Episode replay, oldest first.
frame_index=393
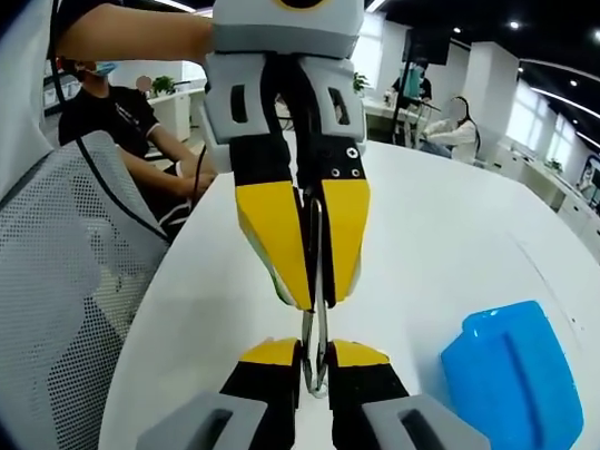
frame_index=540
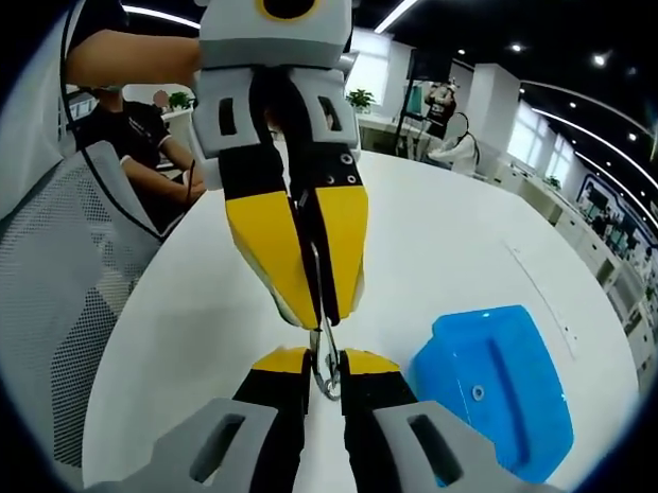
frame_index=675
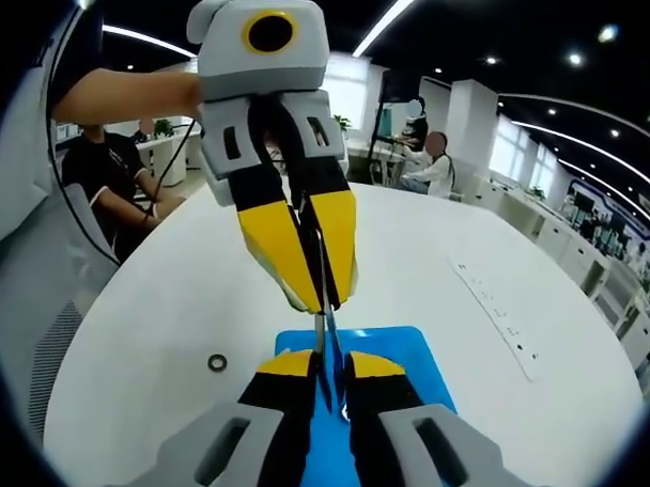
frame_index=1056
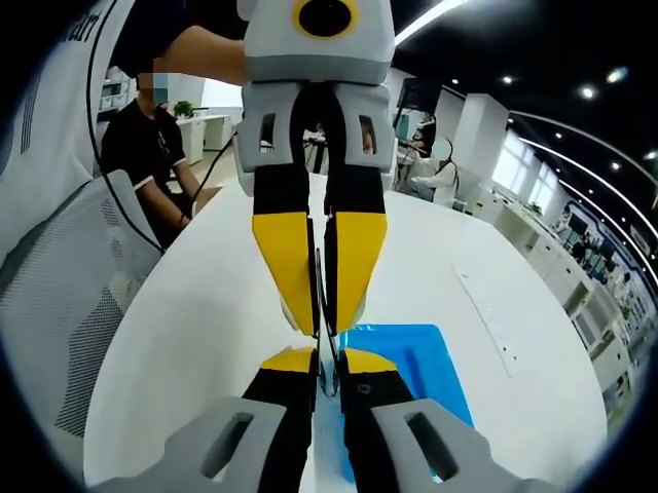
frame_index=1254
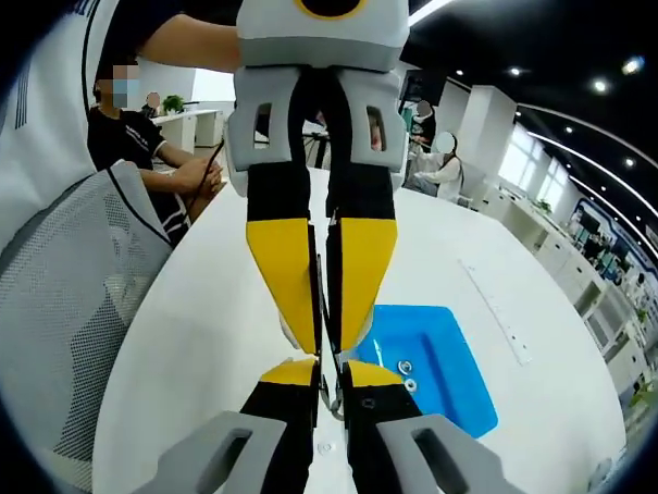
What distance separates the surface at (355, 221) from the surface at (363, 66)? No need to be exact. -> 8 cm
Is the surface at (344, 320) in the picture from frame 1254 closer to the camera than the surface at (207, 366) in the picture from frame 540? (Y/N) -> Y
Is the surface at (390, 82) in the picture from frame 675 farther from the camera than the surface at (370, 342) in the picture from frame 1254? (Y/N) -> Y
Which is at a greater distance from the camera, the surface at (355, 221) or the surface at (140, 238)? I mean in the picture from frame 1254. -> The surface at (140, 238)
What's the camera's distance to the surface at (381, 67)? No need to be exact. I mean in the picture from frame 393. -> 331 cm
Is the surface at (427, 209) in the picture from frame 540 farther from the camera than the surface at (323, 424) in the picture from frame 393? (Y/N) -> Y
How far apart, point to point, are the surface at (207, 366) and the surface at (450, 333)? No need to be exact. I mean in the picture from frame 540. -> 18 cm
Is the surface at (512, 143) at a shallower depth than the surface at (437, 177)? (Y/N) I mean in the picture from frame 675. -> N
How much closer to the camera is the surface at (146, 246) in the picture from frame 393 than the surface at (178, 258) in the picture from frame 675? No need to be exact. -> 7 cm
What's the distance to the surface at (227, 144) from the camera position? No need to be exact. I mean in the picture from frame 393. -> 9 cm
